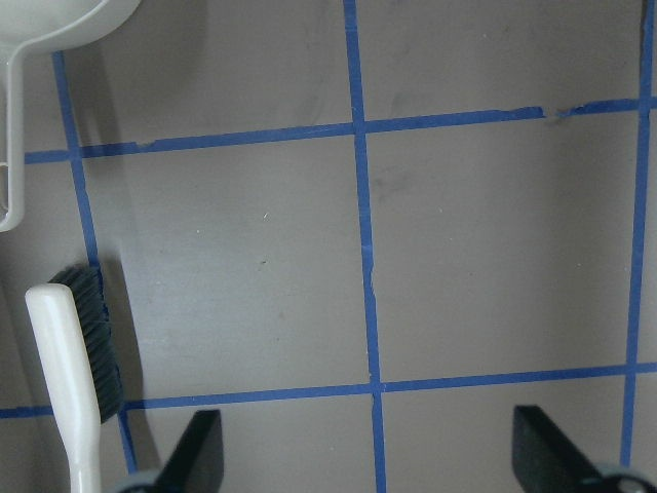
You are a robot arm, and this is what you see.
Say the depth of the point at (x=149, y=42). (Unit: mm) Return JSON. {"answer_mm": 389}
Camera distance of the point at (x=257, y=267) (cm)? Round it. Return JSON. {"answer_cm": 43}
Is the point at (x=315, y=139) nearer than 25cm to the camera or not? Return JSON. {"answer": false}
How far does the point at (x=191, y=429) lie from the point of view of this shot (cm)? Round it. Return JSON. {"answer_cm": 13}
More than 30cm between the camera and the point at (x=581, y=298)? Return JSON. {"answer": true}
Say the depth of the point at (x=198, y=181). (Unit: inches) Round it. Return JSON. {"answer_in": 16}
